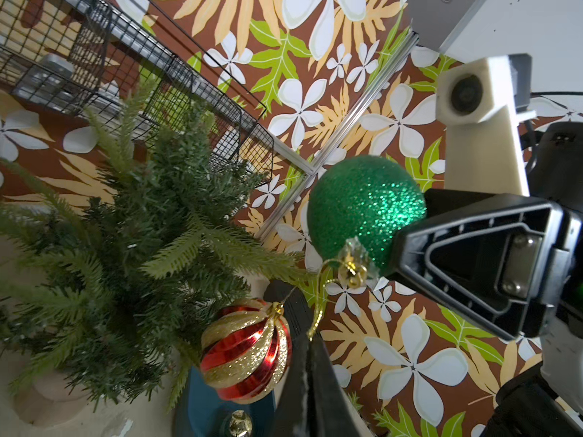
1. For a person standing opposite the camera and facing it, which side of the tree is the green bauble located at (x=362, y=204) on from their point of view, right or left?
left
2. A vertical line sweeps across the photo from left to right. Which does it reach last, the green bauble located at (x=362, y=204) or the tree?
the green bauble
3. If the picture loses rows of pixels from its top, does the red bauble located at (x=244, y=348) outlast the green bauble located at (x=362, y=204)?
yes
